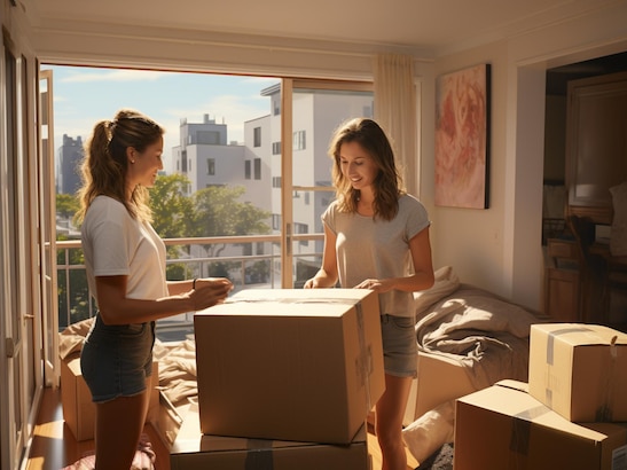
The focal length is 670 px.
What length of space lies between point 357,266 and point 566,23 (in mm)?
2468

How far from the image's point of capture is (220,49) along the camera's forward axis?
4.56 m

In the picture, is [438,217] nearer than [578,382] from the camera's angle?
No

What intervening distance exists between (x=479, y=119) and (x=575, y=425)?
3.06 metres

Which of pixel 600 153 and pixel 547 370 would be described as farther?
pixel 600 153

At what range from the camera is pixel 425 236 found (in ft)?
7.48

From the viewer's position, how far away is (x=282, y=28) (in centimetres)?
443

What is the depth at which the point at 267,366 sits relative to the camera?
1489 millimetres

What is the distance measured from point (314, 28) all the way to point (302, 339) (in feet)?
11.0

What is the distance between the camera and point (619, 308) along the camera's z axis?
5366mm

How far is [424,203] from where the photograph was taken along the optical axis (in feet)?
17.2

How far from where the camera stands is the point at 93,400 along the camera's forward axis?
5.86 ft

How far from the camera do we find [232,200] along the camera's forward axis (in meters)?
7.44

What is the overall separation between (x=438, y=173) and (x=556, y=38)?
4.67 feet

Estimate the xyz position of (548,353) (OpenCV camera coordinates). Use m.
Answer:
(0.71, 0.36, 2.06)

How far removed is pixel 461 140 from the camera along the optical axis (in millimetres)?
4862

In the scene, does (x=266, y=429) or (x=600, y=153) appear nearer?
(x=266, y=429)

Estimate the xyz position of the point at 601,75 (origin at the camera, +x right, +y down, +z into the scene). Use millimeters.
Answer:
(2372, -1319, 5611)

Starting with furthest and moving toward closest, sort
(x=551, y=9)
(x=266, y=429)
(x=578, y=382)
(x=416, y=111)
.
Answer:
(x=416, y=111) → (x=551, y=9) → (x=578, y=382) → (x=266, y=429)

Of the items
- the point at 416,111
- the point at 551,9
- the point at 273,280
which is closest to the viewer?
the point at 551,9

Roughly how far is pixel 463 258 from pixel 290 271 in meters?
1.29

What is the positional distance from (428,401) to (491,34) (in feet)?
8.17

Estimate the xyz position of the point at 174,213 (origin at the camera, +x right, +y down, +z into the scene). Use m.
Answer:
(-1.47, -0.23, 7.12)
